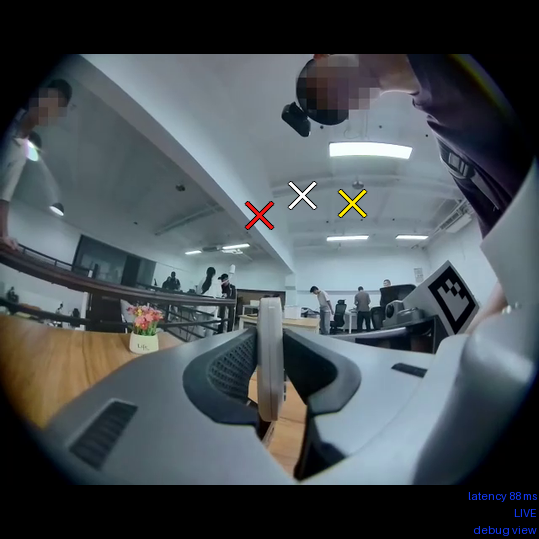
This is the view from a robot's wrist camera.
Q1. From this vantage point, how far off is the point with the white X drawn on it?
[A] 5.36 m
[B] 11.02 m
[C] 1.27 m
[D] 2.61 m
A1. [D] 2.61 m

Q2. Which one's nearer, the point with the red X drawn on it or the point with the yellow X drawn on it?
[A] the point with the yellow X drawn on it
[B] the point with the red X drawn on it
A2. [B] the point with the red X drawn on it

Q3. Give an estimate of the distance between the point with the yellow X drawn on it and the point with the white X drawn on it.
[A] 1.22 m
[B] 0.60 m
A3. [A] 1.22 m

